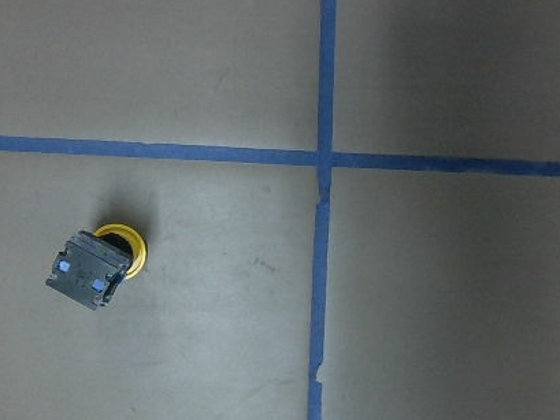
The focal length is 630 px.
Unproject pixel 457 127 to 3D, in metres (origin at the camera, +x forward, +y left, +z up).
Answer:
(0.428, -0.121, 0.056)

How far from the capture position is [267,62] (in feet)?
1.395

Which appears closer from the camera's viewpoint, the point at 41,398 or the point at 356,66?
the point at 356,66

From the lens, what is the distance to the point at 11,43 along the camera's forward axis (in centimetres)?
42.6

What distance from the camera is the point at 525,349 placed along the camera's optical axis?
446 mm

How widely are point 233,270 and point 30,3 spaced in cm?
21.8

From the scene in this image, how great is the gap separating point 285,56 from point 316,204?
0.330 feet

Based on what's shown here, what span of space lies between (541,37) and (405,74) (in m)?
0.093

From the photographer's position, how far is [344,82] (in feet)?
1.397

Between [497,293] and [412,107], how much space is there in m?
0.144

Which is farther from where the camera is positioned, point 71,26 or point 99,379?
point 99,379

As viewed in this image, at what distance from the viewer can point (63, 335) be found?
0.450m

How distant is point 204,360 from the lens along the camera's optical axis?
0.451 meters

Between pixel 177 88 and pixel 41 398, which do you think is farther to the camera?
pixel 41 398

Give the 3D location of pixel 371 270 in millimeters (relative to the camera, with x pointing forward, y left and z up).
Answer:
(441, -64, -42)

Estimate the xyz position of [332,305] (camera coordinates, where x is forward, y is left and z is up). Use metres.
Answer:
(0.444, -0.037, -0.068)

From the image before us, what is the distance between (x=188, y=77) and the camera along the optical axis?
427 mm

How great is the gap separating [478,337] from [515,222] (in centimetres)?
8.6

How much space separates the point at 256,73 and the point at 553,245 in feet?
0.779

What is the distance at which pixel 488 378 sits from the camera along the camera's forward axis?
0.449 meters

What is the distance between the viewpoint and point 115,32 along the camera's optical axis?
0.425 meters
